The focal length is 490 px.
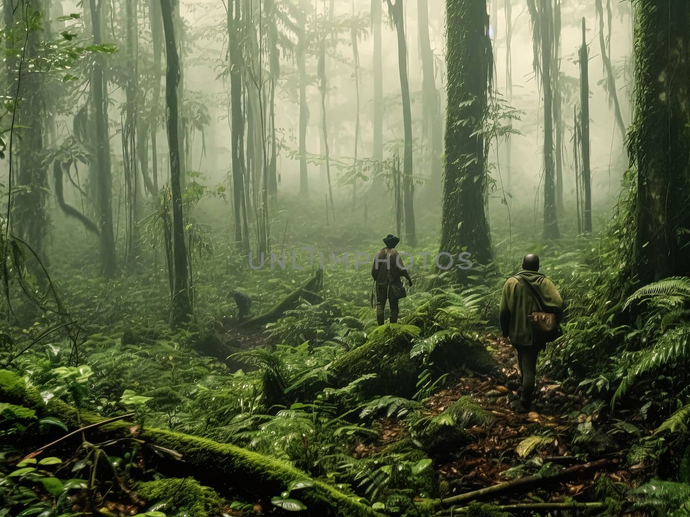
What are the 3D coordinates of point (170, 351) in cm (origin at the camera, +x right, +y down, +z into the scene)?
(-343, 183, 980)

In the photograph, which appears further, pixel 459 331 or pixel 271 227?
pixel 271 227

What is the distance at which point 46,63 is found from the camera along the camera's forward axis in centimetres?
857

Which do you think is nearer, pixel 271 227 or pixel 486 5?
pixel 486 5

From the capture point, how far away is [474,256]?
10557mm

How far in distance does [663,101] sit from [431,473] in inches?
213

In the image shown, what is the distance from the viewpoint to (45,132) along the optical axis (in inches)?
742

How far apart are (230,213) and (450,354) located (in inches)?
880

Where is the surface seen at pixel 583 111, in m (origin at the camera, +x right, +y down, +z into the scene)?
(6.80, -4.18, 13.80)

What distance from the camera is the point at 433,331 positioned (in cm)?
715

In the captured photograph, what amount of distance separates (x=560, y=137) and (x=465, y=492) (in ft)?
78.7

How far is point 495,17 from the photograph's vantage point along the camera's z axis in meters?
34.9

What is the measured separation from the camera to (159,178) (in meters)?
43.1

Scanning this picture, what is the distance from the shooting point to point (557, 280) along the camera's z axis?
916 centimetres

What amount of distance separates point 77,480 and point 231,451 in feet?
2.64

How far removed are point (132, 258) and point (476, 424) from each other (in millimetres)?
16341

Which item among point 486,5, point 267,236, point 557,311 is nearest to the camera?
point 557,311

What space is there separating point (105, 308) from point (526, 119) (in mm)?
38473

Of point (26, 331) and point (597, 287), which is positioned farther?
point (26, 331)

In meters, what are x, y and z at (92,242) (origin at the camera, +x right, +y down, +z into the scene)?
(-11.97, -0.73, 23.65)

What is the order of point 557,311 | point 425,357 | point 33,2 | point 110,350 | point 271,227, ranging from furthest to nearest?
point 271,227
point 33,2
point 110,350
point 425,357
point 557,311

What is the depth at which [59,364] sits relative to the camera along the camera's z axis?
6.48m

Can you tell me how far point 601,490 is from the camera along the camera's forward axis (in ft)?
12.1
